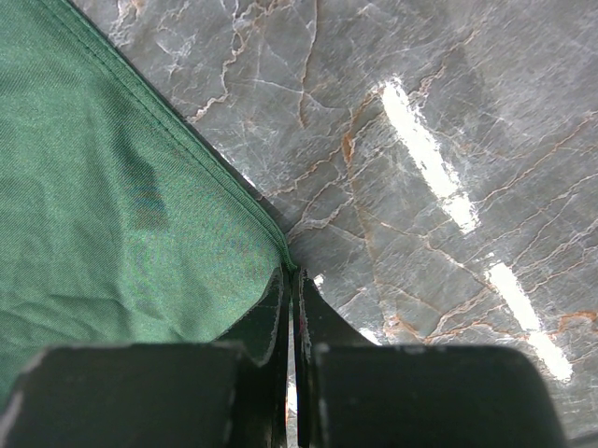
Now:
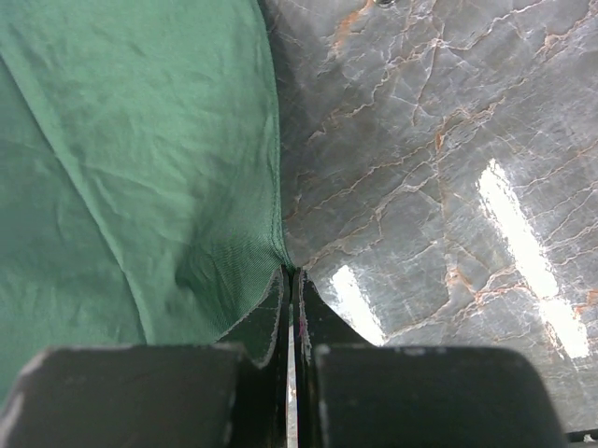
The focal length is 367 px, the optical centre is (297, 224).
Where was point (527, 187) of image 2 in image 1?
[483, 202]
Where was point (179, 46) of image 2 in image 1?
out of view
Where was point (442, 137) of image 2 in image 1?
[352, 142]
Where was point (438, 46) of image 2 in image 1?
out of view
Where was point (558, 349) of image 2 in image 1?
hidden
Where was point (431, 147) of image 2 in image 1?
[337, 158]
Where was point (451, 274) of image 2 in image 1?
[391, 323]
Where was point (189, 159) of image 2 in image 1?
out of view
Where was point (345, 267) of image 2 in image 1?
hidden
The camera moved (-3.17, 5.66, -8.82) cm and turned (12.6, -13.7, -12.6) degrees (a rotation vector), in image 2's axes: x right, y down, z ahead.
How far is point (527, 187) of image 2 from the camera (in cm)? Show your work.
Match in image 1: (483, 202)
Lens distortion: small
Without the rotation = (483, 202) rotated by (-12.6, 13.7, 12.6) degrees = (609, 347)
Disparity in y = 347 - 187 = 160 px
Pixels from centre = 347 - 224 = 123 px
Depth = (focal length × move down - pixels from centre × move ahead) / disparity = (367 × 5.66 - 123 × (-8.82)) / 160 = (2077.22 - (-1084.86)) / 160 = 3162.08 / 160 = 19.8 cm
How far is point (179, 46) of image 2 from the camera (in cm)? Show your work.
Match in image 1: out of view, so can't triangulate
Estimated depth ≈ 22.2 cm
